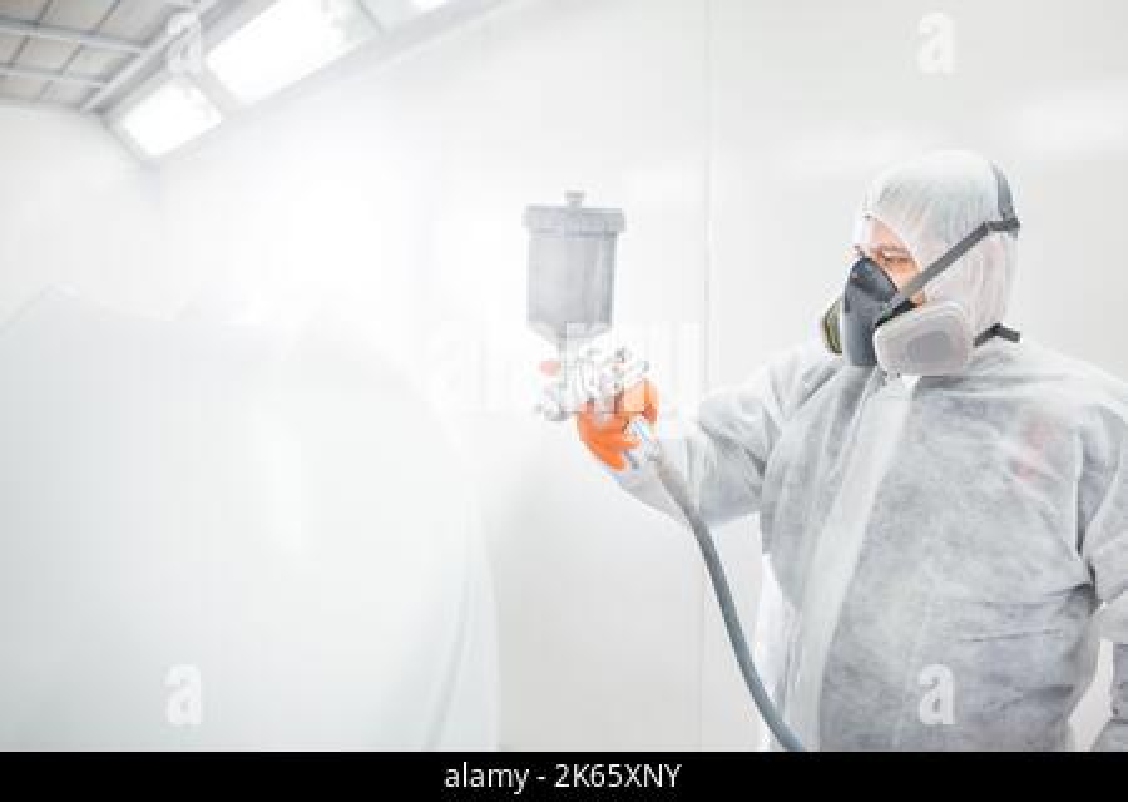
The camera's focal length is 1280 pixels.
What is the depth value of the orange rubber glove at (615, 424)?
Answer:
144 centimetres
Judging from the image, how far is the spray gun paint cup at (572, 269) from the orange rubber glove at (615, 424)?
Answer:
19 centimetres
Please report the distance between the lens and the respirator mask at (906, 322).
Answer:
135 centimetres
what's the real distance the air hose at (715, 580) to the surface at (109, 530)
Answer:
68 centimetres
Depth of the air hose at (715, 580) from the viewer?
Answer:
148 centimetres
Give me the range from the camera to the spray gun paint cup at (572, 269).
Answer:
148 centimetres
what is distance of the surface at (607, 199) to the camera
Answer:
154 centimetres
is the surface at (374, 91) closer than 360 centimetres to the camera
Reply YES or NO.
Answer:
YES
